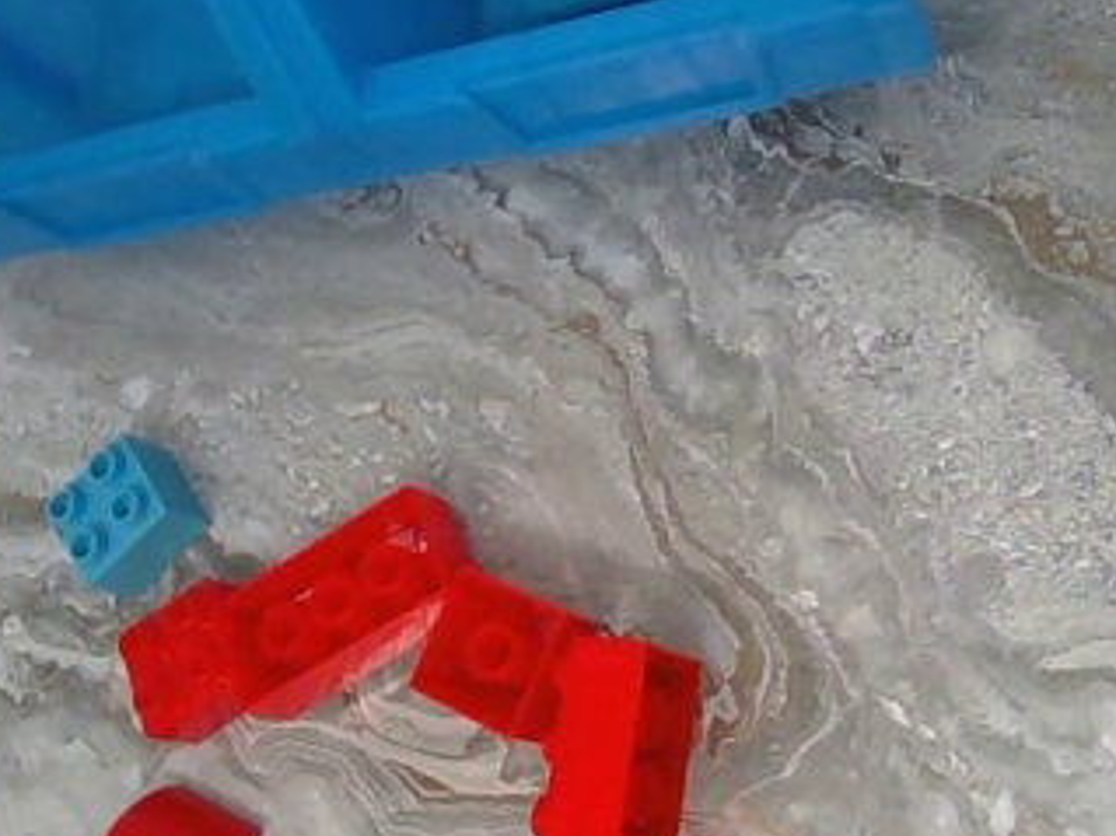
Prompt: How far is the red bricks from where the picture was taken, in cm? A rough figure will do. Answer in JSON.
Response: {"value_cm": 32}

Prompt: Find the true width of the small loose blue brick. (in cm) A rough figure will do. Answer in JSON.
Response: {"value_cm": 4}

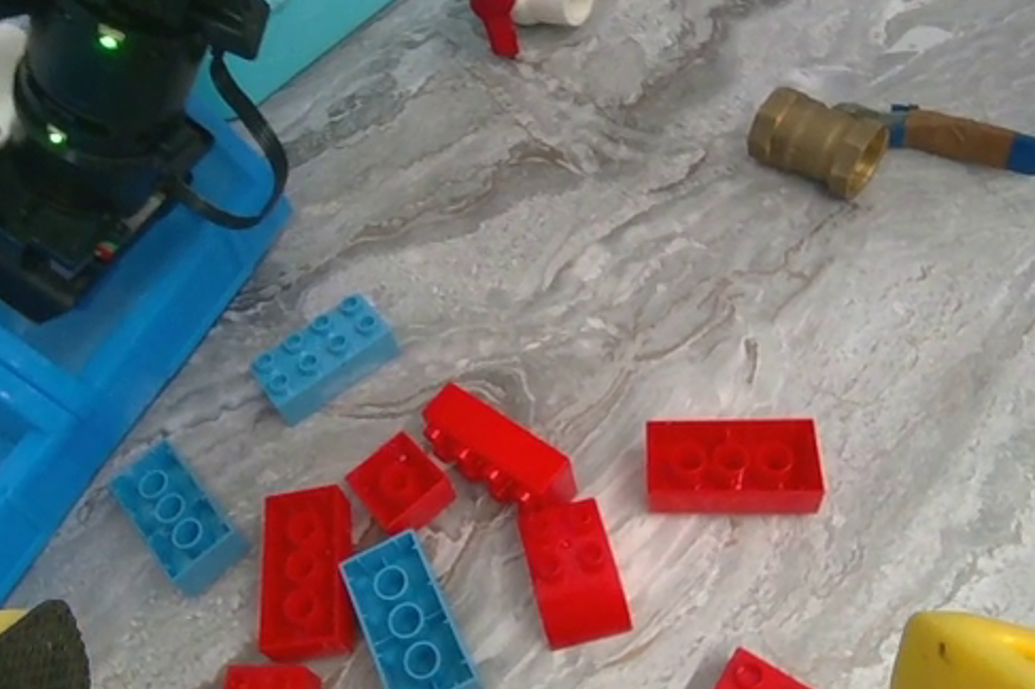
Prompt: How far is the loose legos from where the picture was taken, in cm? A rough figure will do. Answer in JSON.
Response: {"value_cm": 32}

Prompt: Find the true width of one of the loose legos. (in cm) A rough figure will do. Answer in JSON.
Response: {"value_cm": 4}

